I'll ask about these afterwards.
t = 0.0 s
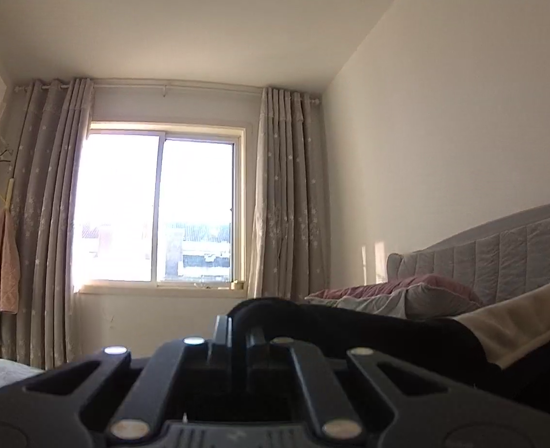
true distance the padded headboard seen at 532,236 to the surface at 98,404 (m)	1.3
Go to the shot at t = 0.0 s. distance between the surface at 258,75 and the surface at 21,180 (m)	2.0
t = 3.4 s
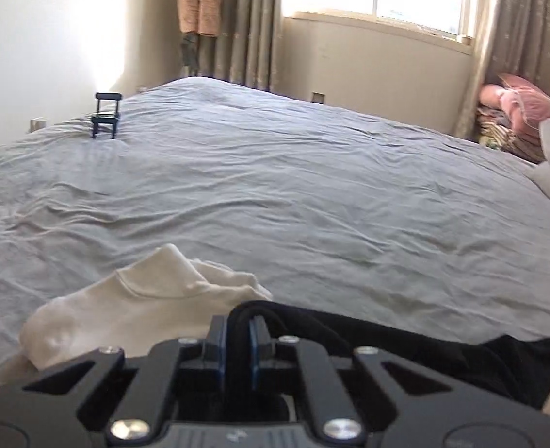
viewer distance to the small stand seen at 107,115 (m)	0.8
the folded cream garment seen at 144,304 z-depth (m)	0.3
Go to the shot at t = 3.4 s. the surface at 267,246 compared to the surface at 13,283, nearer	surface at 13,283
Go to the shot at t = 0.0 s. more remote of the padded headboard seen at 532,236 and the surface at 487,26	surface at 487,26
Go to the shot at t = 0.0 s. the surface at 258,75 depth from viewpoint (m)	2.7
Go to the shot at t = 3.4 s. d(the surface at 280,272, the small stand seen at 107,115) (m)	0.7
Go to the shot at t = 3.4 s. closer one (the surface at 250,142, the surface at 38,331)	surface at 38,331
